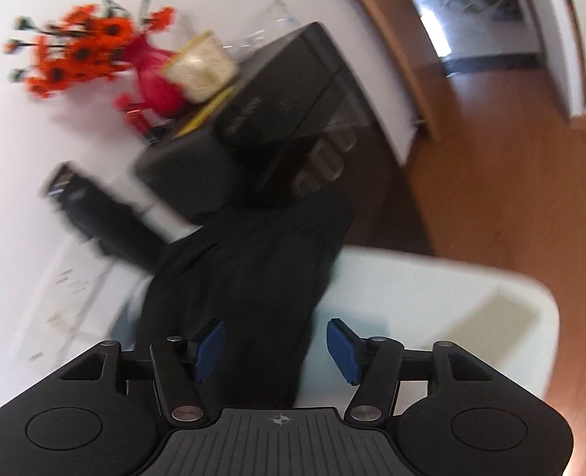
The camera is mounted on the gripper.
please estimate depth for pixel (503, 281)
169 millimeters.

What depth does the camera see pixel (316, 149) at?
394 millimeters.

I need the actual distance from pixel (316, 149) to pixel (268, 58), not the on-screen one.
137 millimeters.

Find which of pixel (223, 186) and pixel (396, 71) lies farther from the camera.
Pixel (396, 71).

